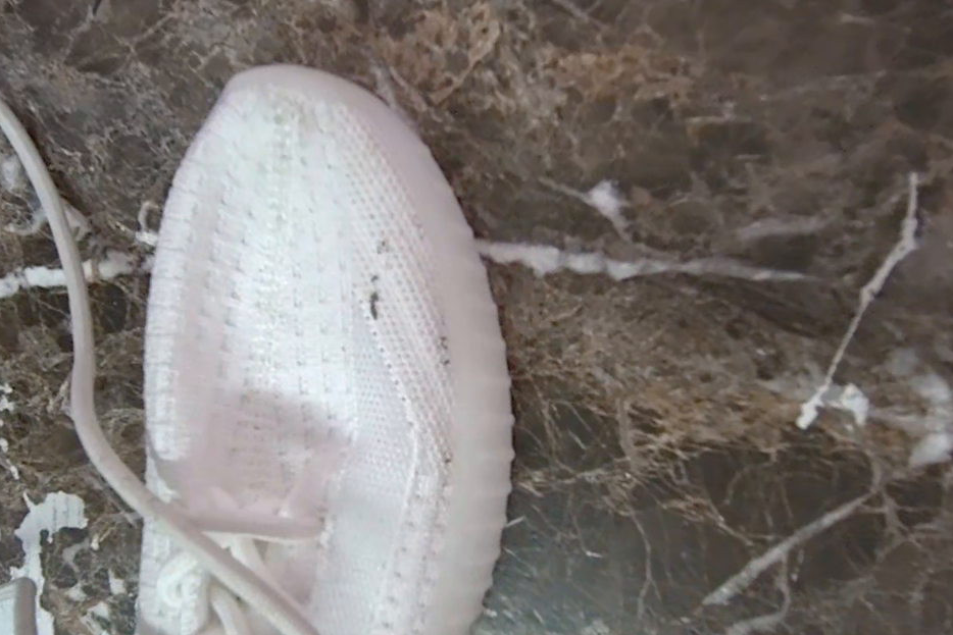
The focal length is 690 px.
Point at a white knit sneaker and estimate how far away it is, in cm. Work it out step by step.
Location: (324, 350)
Edge pixels: (143, 539), (480, 603)
Apparent span = √((480 − 143)² + (603 − 539)²) = 343 px
Actual span ≈ 8.1 cm
Distance from the camera = focal length × actual span ÷ apparent span = 690 × 8.1 ÷ 343 = 16.3 cm
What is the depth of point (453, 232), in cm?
15.3
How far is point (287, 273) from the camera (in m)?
0.156
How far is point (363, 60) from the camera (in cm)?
17.1
